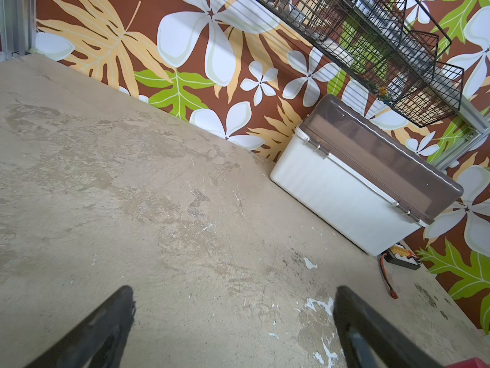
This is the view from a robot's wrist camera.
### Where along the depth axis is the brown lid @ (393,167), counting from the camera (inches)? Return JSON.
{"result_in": 16.3}

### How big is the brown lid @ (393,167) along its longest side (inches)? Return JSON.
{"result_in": 12.5}

